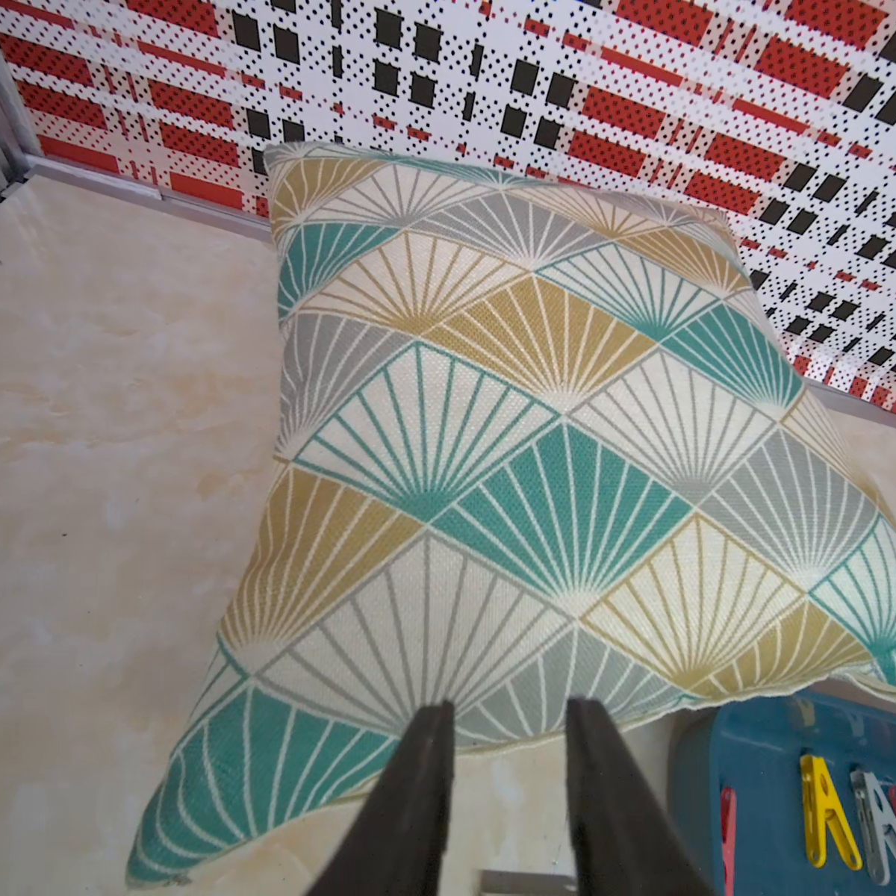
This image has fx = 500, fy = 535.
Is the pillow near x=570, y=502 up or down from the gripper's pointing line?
Down.
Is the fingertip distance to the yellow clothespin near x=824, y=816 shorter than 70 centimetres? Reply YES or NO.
YES.
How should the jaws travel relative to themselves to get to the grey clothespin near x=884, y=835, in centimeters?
Right: 24 centimetres, down: 26 centimetres and forward: 12 centimetres.
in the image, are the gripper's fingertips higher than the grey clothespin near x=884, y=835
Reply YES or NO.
YES.
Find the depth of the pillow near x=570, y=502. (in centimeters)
22 centimetres.
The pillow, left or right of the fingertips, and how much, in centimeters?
Right: 3 centimetres.
